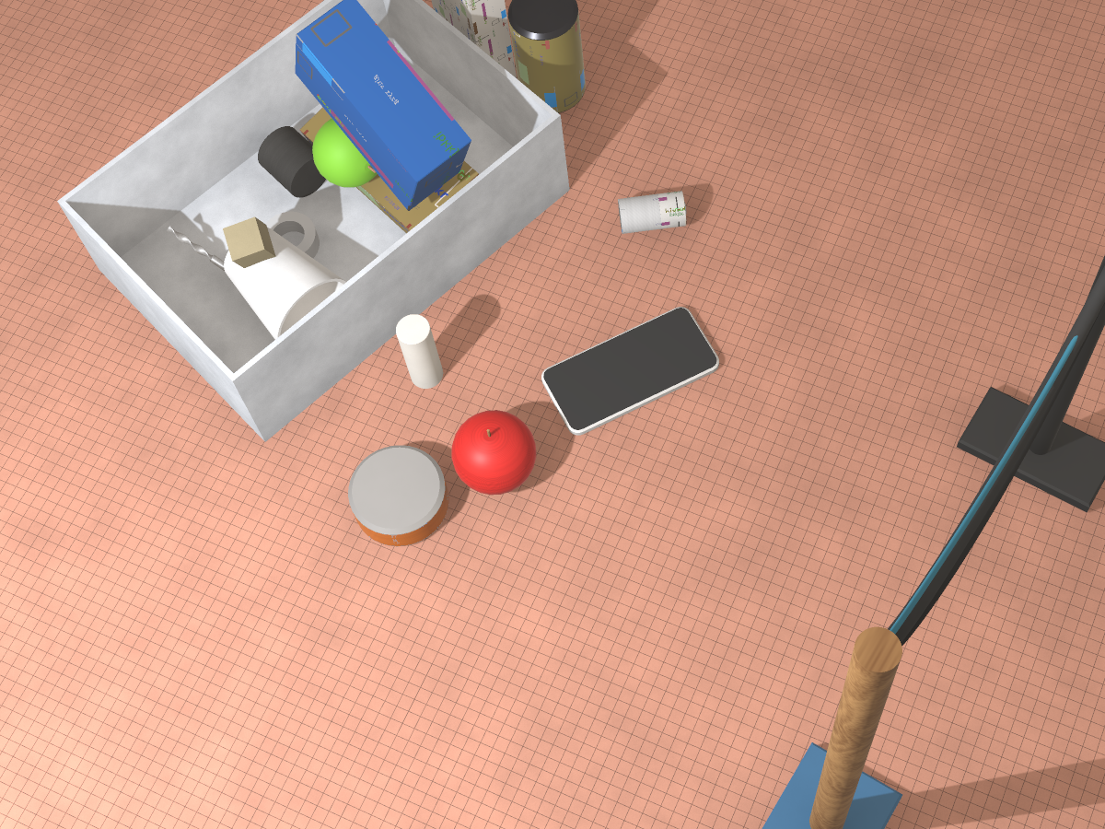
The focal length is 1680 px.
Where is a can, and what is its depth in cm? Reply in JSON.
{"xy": [399, 496], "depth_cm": 145.5}
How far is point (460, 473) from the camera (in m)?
1.45
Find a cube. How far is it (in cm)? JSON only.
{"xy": [249, 242], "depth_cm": 149.3}
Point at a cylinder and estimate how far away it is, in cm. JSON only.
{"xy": [290, 161], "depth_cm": 160.3}
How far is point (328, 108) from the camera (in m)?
1.52
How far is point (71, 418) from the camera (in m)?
1.55
